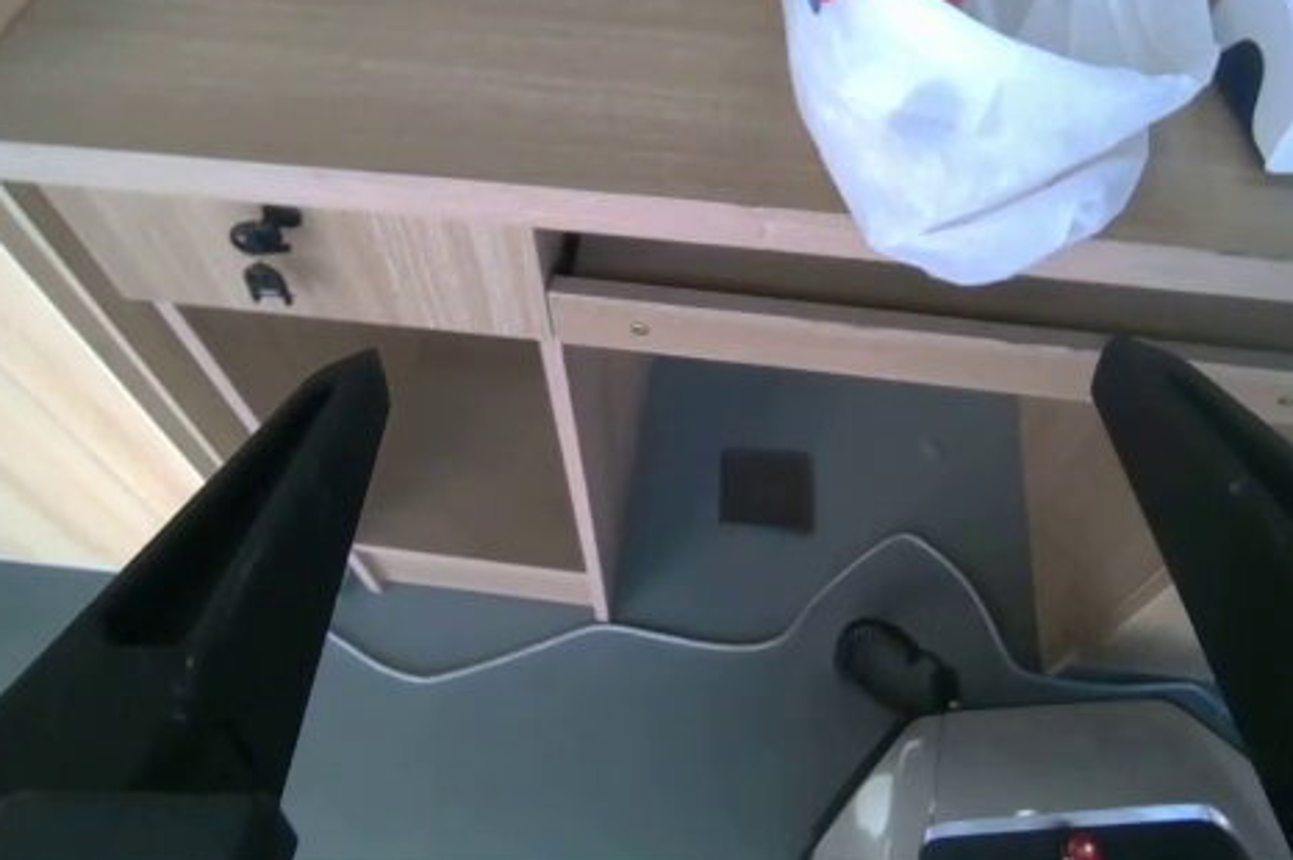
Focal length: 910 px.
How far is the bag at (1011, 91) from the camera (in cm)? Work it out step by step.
Real size: about 15.8 cm
Endpoints: (797, 91), (1197, 91)
Size in pixels = 1197 - 797 = 400 px
Distance from the camera = focal length * real size / size in pixels = 910 * 15.8 / 400 = 35.9 cm
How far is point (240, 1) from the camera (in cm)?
50.5
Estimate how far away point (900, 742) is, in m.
0.805
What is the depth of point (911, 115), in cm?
34.3
